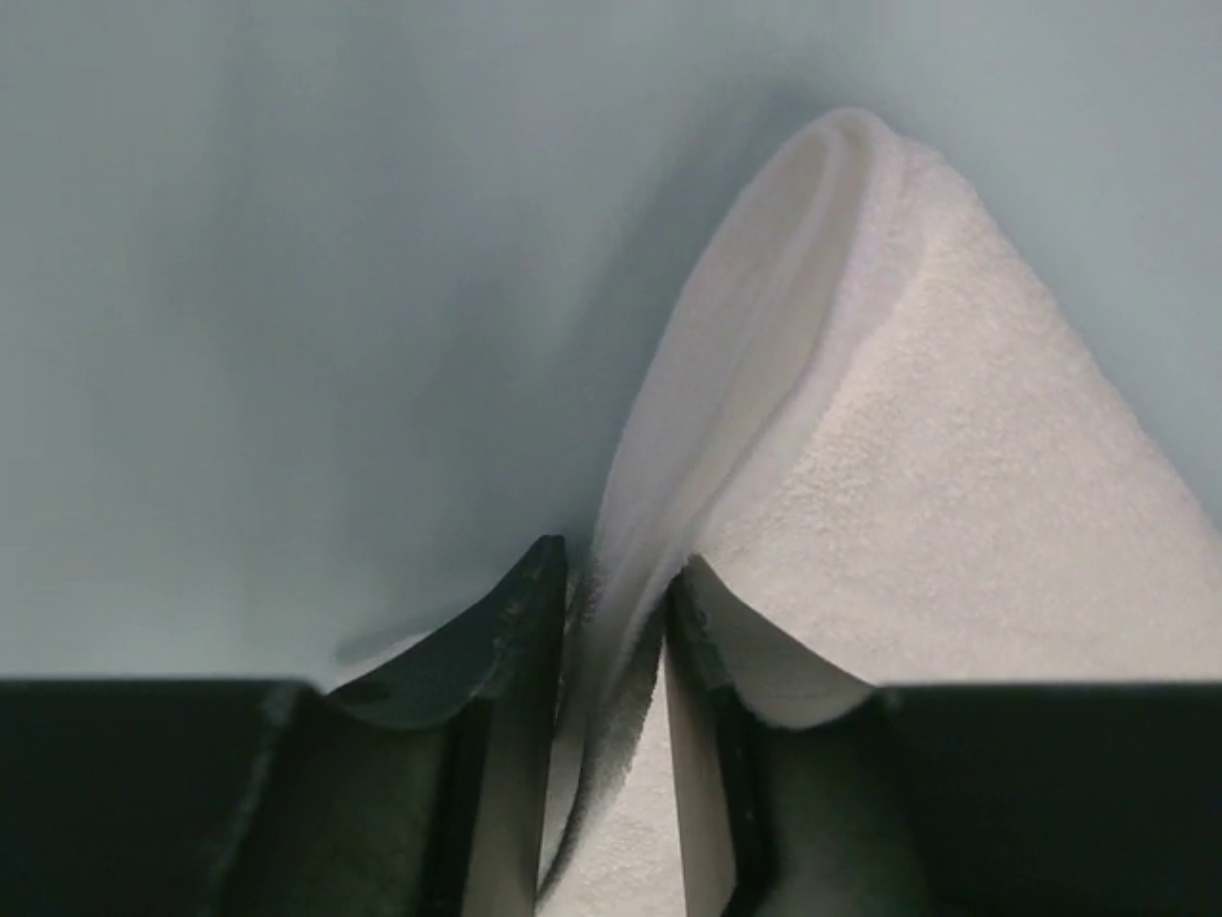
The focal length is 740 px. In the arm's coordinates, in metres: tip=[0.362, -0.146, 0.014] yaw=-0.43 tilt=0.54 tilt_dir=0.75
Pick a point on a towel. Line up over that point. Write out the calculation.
Towel: pixel (875, 425)
Spot straight below the gripper: (603, 549)
Offset right in the image ≈ 0.051 m
Offset up in the image ≈ 0.026 m
Image right, in the arm's axes = (cos(yaw), sin(yaw)) = (cos(-0.43), sin(-0.43)) = (0.909, -0.417)
Image up, in the arm's axes = (-sin(yaw), cos(yaw)) = (0.417, 0.909)
Move = offset right × image right + offset up × image up = 0.051 × (0.909, -0.417) + 0.026 × (0.417, 0.909) = (0.057, 0.002) m
Target = tip + move = (0.362, -0.146) + (0.057, 0.002) = (0.419, -0.144) m
Distance to move = √(0.057² + 0.002²) = 0.057 m
Lined up before moving (within 0.02 m)? 0.057 ≥ 0.02, so no
